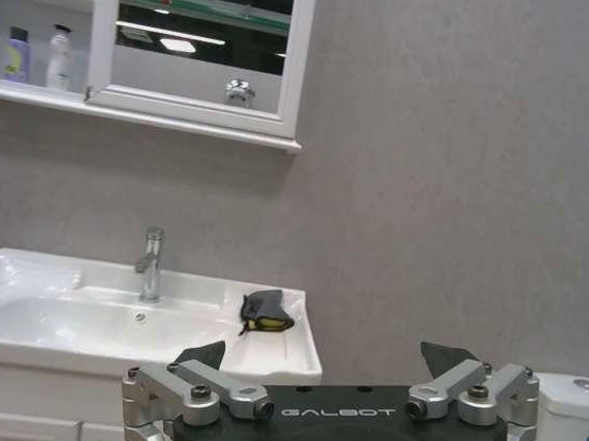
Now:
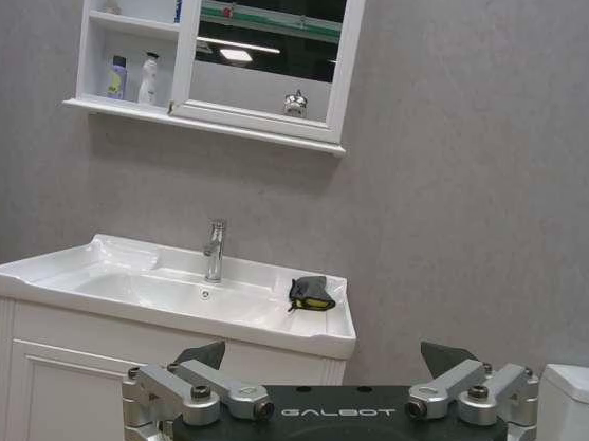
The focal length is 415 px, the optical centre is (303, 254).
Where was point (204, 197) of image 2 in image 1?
[136, 201]
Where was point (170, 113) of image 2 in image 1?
[88, 101]
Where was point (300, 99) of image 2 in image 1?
[244, 84]
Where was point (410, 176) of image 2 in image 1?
[373, 174]
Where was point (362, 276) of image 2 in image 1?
[322, 288]
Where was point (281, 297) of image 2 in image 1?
[231, 317]
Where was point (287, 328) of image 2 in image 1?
[239, 355]
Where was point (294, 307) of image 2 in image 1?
[246, 329]
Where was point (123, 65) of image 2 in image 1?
[23, 39]
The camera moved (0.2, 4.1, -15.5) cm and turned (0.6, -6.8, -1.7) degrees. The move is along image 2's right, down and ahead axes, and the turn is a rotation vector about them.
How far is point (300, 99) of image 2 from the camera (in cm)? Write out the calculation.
Same point in image 1: (244, 84)
Lens distortion: small
Without the rotation = (244, 84) rotated by (-0.6, 6.8, 1.7) degrees = (299, 90)
Shift in y = 90 - 99 = -9 px, too small to triangulate
Estimated depth ≈ 115.5 cm
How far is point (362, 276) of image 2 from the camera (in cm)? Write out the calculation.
Same point in image 1: (322, 288)
Lens distortion: small
Without the rotation = (322, 288) rotated by (-0.6, 6.8, 1.7) degrees = (371, 294)
Shift in y = 294 - 276 = 18 px
Pixels from centre = 294 - 254 = 40 px
Depth = (focal length × move down - pixels from centre × move ahead) / shift = (415 × 4.1 - 40 × (-15.5)) / 18 = (1701.5 - (-620)) / 18 = 2321.5 / 18 = 129.0 cm
